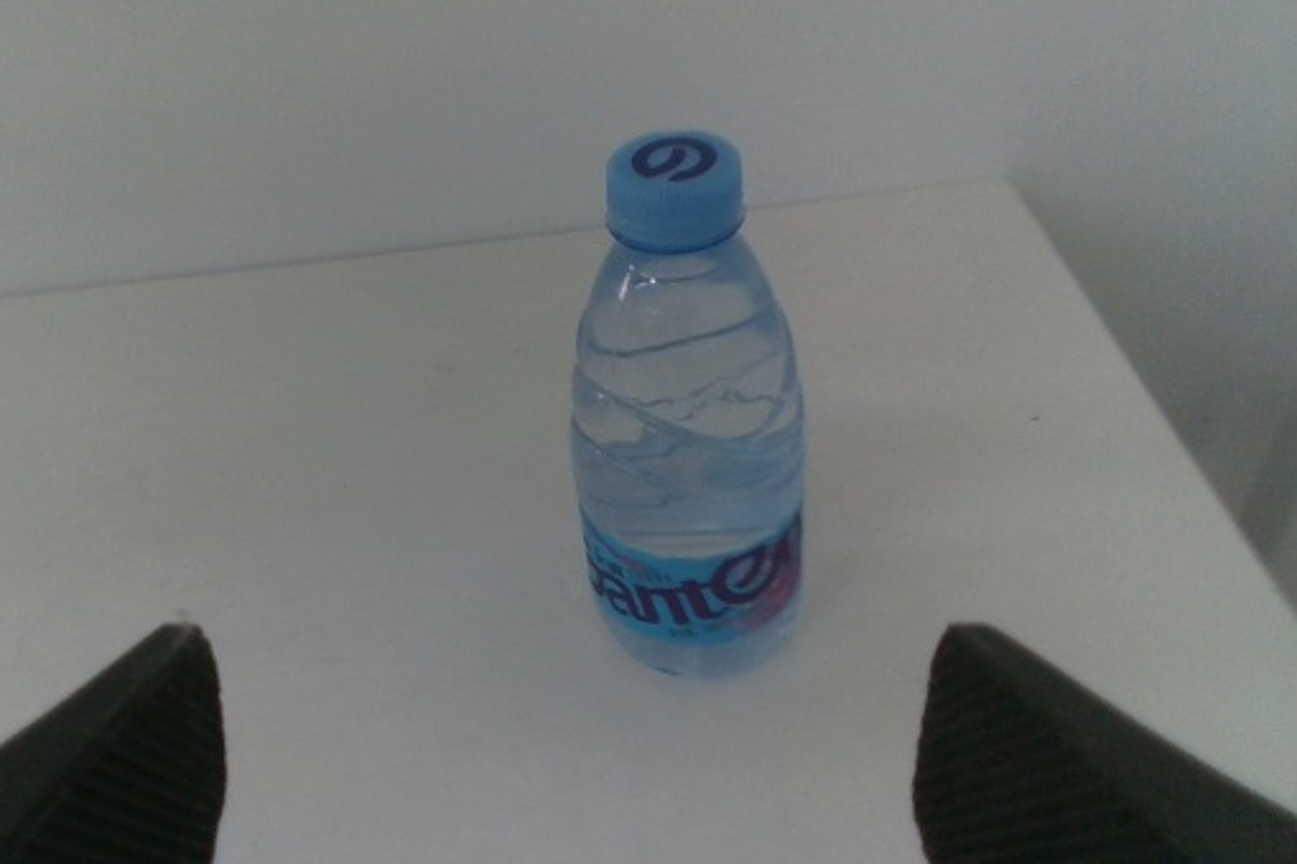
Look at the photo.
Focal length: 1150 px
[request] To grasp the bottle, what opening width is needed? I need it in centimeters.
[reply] 5.9
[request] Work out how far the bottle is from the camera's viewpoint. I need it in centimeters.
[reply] 28.3
